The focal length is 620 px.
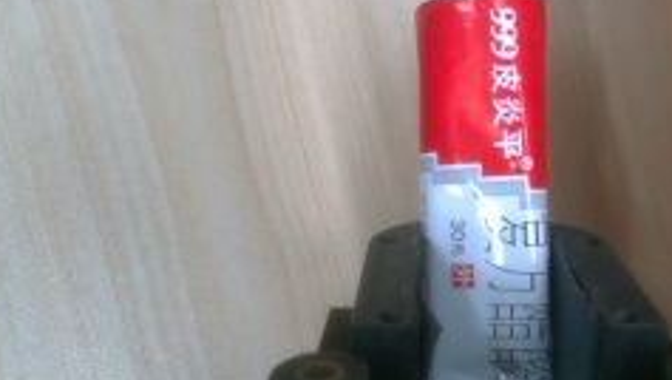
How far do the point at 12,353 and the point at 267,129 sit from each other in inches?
3.08

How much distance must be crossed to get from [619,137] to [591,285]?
0.079 meters

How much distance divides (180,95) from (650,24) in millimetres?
114

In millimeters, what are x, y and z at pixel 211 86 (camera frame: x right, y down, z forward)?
(-28, -24, 151)

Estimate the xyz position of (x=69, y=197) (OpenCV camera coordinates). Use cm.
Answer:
(-6.1, 0.2, 15.3)

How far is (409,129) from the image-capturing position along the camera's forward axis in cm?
14.6

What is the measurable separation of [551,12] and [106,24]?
10.4 cm

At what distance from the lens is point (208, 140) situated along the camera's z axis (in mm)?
151

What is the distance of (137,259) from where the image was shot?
0.494 feet

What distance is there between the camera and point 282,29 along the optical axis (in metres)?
0.151

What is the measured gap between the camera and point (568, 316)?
79 mm

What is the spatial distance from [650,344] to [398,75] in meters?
0.096

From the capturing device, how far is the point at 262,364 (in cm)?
14.6

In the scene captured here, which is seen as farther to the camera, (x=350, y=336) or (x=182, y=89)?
(x=182, y=89)

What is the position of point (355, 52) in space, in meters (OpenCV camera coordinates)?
(0.005, -0.032, 0.149)

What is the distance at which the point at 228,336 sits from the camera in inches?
5.80

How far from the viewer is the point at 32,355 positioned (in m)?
0.151

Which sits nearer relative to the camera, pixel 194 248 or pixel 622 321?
pixel 622 321

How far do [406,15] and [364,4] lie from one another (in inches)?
0.41

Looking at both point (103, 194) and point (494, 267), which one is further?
point (103, 194)

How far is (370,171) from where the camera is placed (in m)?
0.147
